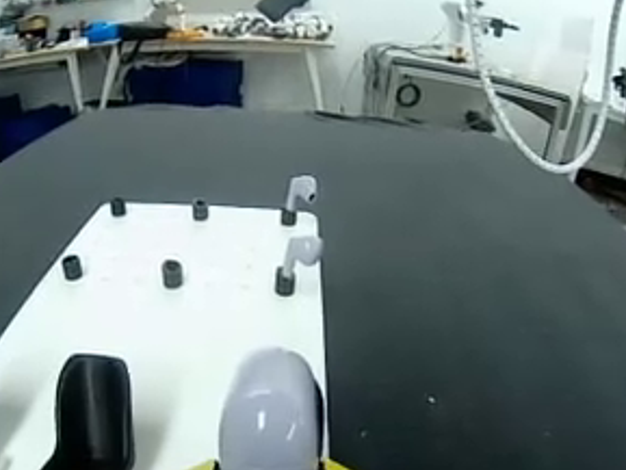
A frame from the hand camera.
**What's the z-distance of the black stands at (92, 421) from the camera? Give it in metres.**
0.12 meters or so.

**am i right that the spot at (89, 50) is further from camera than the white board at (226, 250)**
Yep.

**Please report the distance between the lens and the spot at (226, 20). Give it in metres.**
The camera is 2.62 meters from the spot at (226, 20).

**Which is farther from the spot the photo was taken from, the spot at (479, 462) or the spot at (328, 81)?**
Probably the spot at (328, 81).

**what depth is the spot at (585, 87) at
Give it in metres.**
Looks like 2.67 meters.

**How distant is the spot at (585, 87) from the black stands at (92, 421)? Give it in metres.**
Looks like 3.42 meters.

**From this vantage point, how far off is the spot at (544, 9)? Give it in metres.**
It's about 2.60 meters away.

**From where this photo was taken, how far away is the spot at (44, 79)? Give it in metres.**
2.72 meters, roughly.

